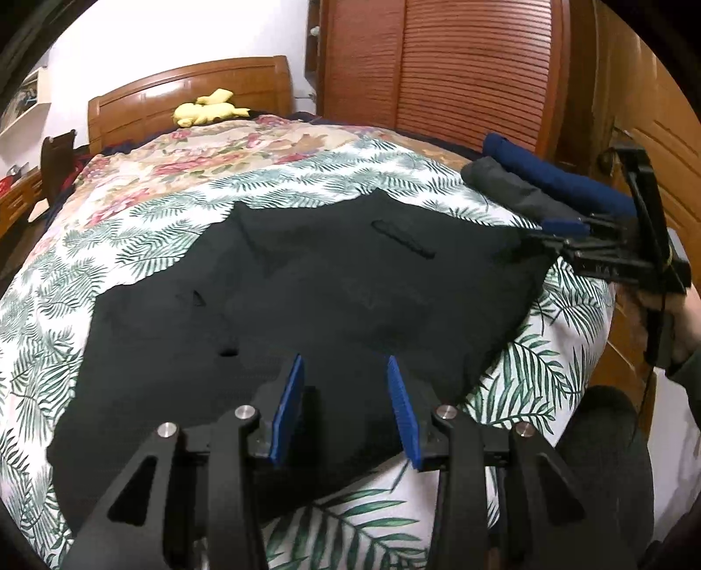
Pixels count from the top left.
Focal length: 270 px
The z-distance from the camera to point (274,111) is 61 in.
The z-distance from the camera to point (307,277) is 9 in.
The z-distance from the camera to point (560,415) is 7 in.
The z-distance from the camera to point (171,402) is 5 in.
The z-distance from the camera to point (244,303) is 8 in.
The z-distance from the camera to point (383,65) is 36 in.
